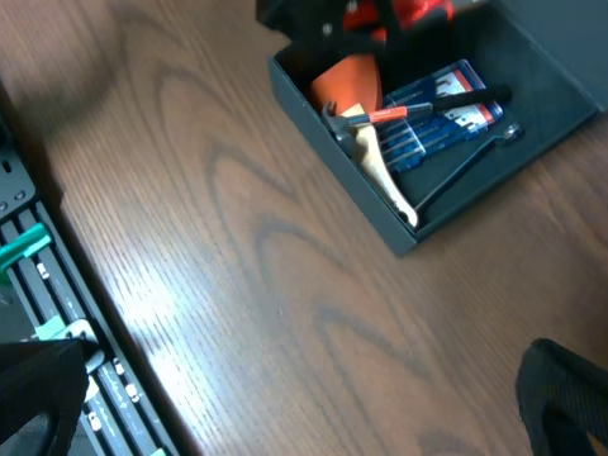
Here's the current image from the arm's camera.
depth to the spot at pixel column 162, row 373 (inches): 14.4
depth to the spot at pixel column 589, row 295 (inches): 14.8
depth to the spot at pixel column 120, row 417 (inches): 13.4
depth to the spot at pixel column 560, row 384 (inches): 3.2
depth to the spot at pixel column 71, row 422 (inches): 3.4
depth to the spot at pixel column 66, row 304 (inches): 14.3
